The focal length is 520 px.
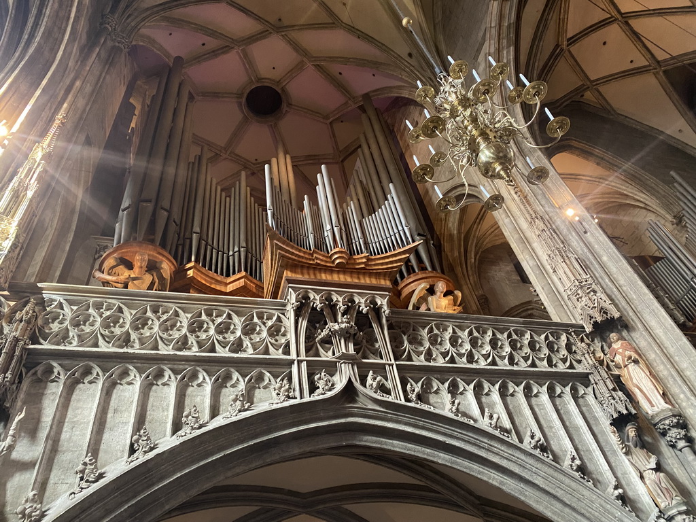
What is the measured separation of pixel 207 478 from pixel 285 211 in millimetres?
3639

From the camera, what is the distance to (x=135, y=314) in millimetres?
4266

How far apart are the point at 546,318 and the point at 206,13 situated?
9.32 m

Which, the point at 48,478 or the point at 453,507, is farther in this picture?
the point at 453,507

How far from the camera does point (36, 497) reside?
3025 mm

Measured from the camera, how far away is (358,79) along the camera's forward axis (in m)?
11.4

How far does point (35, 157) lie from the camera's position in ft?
15.1

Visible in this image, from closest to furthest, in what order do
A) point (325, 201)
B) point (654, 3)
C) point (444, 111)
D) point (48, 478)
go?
point (48, 478) → point (444, 111) → point (325, 201) → point (654, 3)

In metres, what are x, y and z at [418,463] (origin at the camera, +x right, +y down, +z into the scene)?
(0.72, 2.06, 5.32)

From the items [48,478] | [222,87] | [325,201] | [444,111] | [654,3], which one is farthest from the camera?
[222,87]

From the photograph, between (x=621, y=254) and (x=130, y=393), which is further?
(x=621, y=254)

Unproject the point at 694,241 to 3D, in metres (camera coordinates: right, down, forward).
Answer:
(6.19, -0.35, 9.34)

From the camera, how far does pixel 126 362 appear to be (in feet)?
12.9

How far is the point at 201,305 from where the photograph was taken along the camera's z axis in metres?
4.52

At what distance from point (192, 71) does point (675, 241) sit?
9823mm

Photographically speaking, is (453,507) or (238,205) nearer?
(453,507)

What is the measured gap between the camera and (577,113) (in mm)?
11203

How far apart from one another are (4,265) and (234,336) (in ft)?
5.82

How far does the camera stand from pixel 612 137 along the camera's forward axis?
1092 cm

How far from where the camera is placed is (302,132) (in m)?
12.3

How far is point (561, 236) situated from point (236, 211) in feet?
14.9

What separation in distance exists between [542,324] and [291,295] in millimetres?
2702

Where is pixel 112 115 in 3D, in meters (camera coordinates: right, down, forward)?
(-3.83, -2.36, 8.52)
